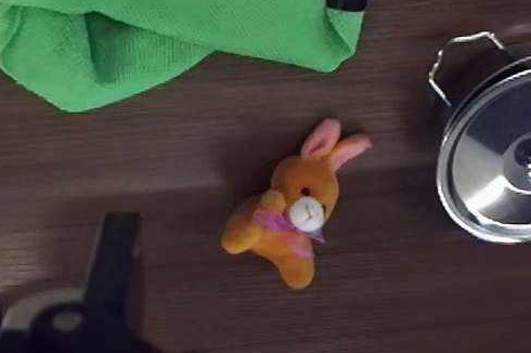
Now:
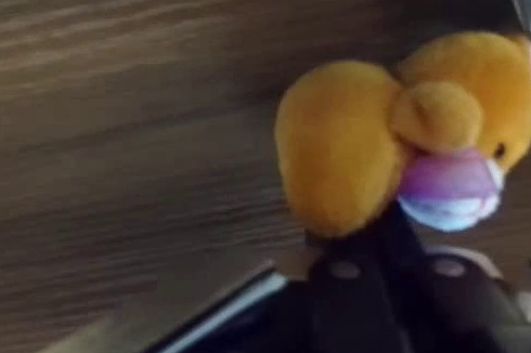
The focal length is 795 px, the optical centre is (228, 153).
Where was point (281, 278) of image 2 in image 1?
on the gripper
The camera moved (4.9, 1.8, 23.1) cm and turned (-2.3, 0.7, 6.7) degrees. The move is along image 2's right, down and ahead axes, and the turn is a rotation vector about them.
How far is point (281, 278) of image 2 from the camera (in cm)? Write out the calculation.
Same point in image 1: it moves with the camera, so can't triangulate
Depth: about 12.8 cm
